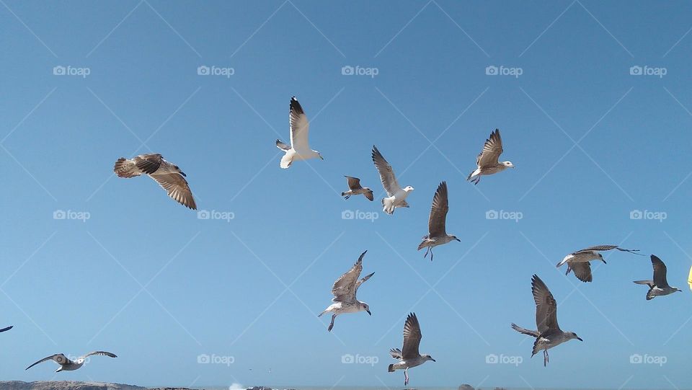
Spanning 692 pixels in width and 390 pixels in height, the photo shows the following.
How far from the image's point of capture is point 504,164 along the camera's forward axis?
18.0m

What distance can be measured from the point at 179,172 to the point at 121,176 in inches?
73.9

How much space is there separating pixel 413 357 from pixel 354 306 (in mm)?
2482

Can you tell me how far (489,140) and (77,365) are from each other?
45.4ft

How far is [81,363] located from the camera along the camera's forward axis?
15.2 m

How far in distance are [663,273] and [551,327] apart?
6569mm

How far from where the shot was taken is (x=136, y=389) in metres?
50.8

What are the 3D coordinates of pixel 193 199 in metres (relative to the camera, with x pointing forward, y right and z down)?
(17.06, -4.72, 0.13)

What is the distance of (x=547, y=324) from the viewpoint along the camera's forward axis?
1566 cm

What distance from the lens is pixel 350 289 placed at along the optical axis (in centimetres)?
1688

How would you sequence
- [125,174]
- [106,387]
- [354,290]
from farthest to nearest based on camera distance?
[106,387], [354,290], [125,174]

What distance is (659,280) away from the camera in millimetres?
19406

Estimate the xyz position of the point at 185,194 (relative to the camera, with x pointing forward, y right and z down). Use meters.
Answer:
(17.02, -4.95, -0.02)

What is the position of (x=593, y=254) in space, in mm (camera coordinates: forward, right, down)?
(16219, 7287, 1739)

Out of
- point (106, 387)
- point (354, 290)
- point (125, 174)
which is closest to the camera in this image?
point (125, 174)

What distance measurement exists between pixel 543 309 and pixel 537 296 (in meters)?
0.46

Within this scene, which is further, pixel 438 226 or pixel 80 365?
pixel 438 226

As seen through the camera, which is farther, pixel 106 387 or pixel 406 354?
pixel 106 387

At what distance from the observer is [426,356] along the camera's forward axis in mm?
17516

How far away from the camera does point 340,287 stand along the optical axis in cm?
1686

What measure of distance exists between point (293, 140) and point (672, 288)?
14.2m

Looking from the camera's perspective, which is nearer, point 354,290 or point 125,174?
point 125,174

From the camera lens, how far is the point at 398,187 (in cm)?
1936
